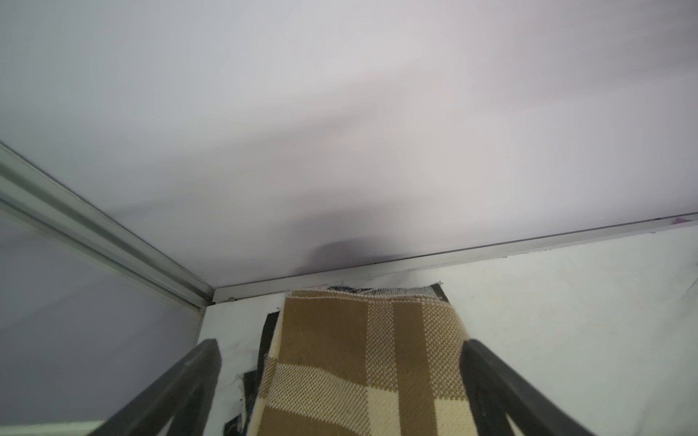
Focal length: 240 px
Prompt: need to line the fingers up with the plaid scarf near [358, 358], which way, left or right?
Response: right

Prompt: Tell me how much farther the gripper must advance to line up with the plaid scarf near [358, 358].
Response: roughly 6 cm

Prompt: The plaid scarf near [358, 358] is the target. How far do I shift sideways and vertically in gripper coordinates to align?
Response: right 1 cm; down 10 cm

